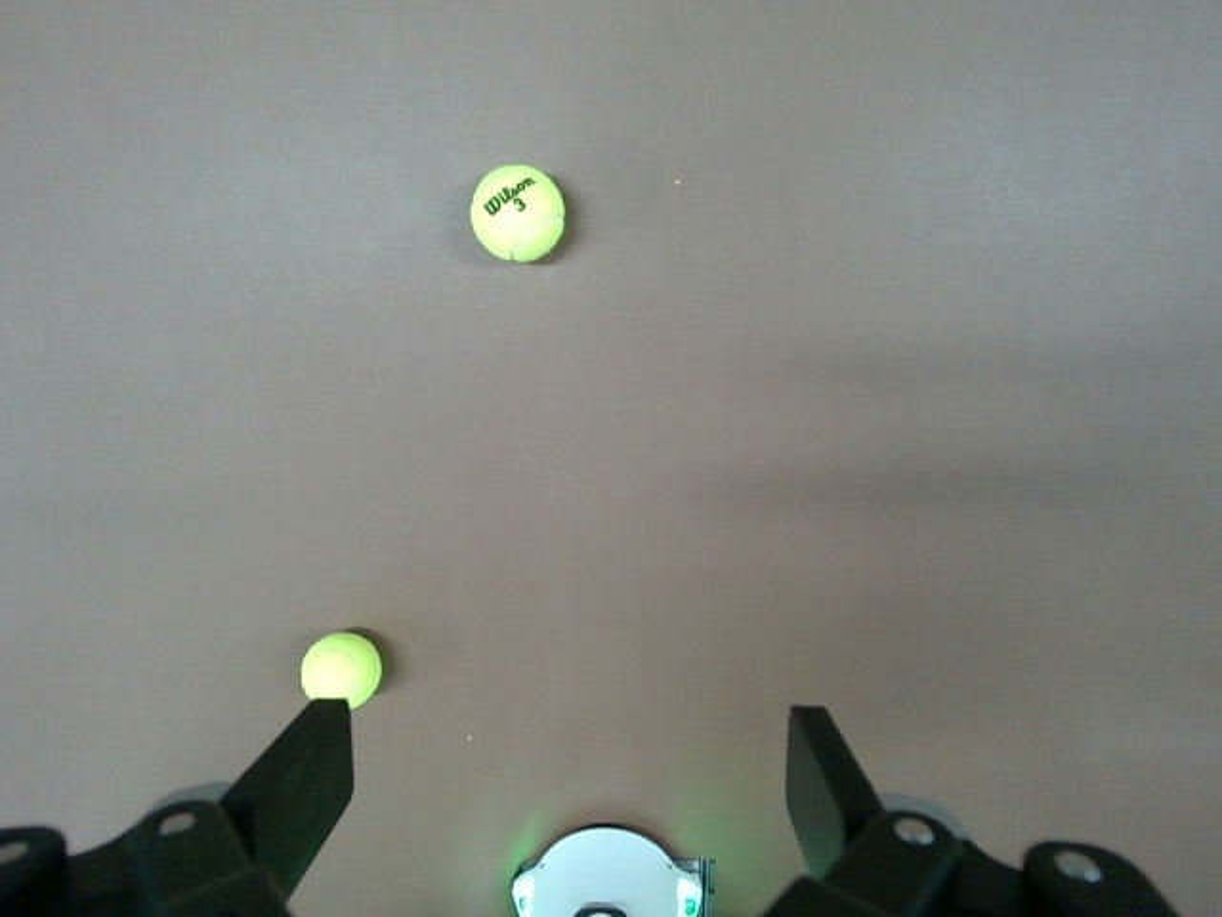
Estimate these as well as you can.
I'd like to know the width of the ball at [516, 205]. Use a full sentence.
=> The ball at [516, 205] has a width of 68 millimetres.
